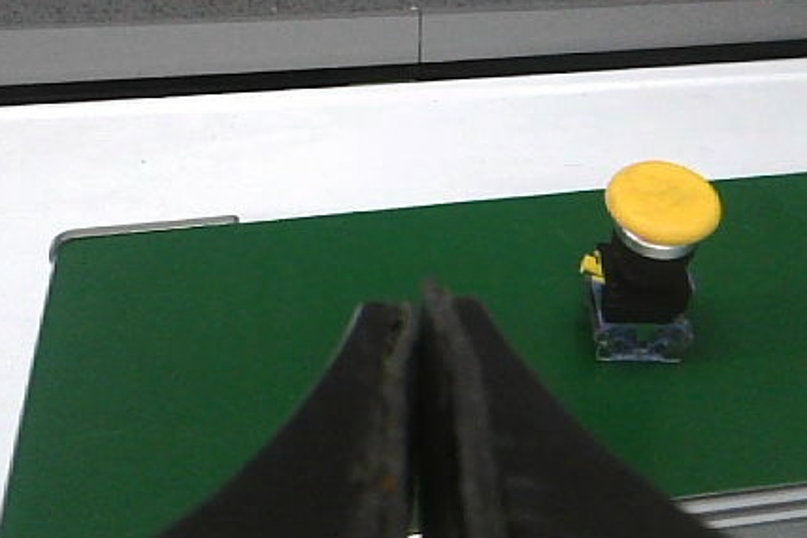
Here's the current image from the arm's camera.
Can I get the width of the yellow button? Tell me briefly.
Best guess: 0.037 m.
